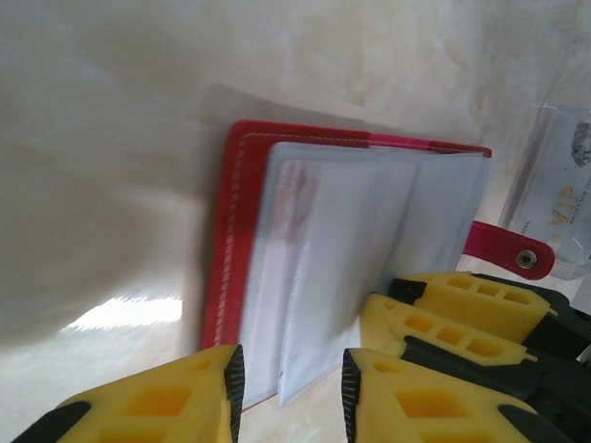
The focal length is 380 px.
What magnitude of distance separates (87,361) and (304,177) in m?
0.078

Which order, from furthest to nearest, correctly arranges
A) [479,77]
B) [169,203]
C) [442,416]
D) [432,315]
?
[479,77] > [432,315] > [169,203] > [442,416]

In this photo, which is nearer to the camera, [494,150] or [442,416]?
[442,416]

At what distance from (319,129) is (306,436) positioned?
0.514 feet

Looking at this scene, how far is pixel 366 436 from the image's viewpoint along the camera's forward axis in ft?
0.228

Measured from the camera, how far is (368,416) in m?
0.068

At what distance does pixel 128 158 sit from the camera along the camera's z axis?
0.087 metres

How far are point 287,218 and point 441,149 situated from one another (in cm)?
8.9

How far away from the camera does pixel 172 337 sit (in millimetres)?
114

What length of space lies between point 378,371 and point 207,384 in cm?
3.4

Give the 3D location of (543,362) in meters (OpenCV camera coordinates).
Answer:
(0.077, 0.044, 0.117)

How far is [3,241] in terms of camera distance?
0.077 meters

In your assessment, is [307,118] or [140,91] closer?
[140,91]

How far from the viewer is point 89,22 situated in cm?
7.4

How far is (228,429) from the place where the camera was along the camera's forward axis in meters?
0.076

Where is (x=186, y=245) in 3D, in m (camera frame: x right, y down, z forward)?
(-0.031, 0.007, 0.106)

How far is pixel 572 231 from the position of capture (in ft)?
0.819
